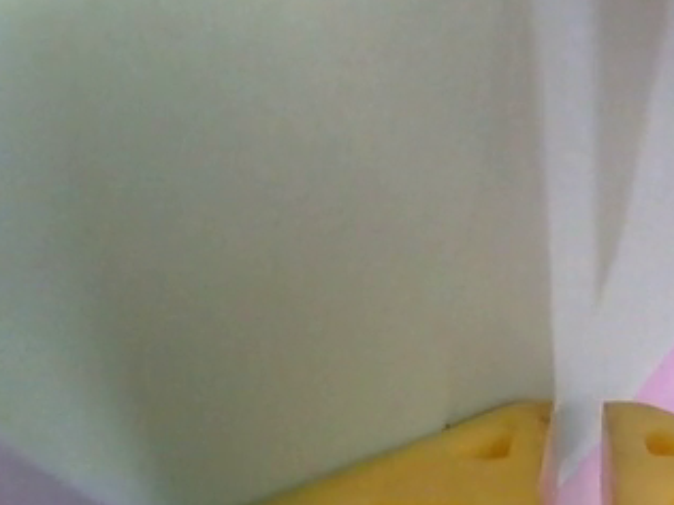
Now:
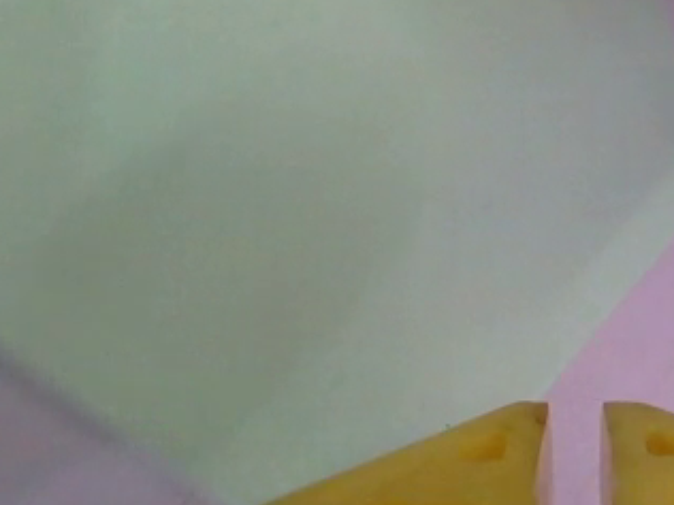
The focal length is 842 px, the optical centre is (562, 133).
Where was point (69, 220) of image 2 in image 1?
out of view
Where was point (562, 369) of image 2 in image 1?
hidden
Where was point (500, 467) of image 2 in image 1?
on the gripper
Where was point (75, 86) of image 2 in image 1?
out of view
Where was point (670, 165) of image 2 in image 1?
out of view
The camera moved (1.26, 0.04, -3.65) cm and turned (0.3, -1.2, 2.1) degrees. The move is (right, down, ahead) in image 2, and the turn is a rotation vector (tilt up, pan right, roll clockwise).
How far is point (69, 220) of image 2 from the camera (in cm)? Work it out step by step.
Match in image 1: out of view, so can't triangulate
Estimated depth ≈ 9.0 cm
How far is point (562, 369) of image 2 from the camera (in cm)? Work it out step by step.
Match in image 1: hidden, so can't triangulate
Estimated depth ≈ 14.3 cm
